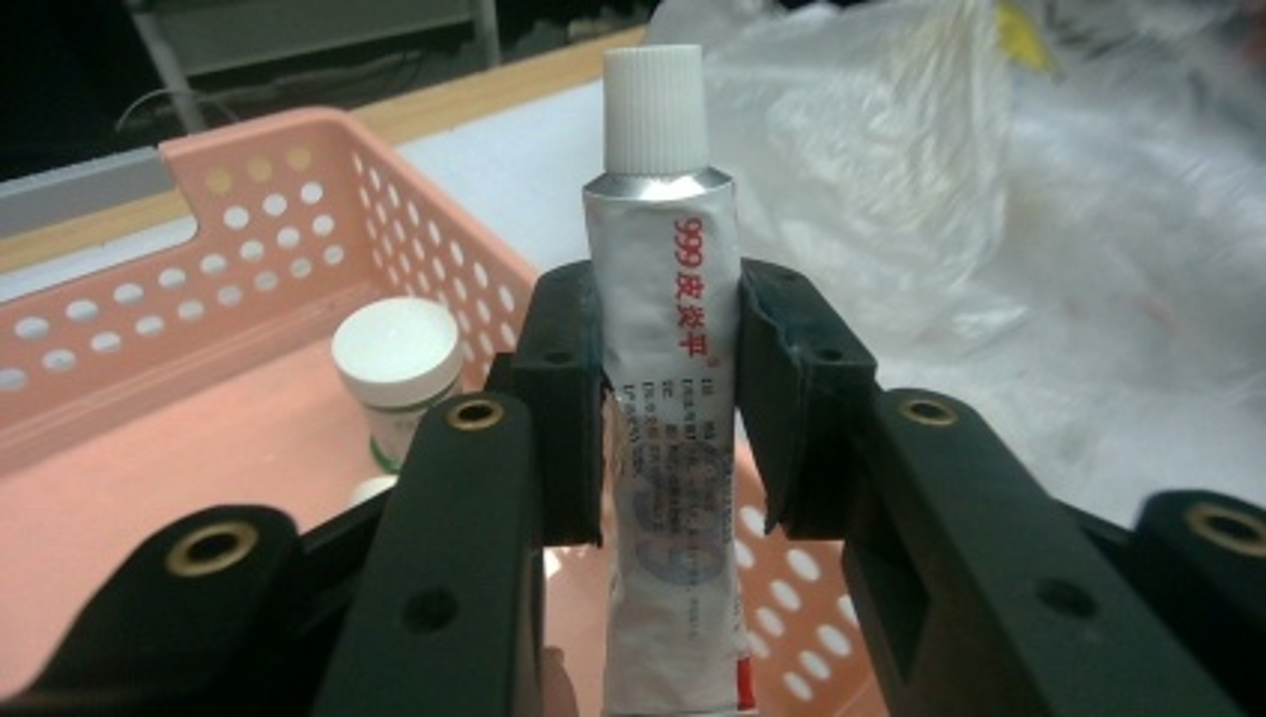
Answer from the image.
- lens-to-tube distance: 3.8 in
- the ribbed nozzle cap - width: 0.6 in
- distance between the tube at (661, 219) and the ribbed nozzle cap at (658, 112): 0.6 in
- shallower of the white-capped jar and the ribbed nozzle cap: the ribbed nozzle cap
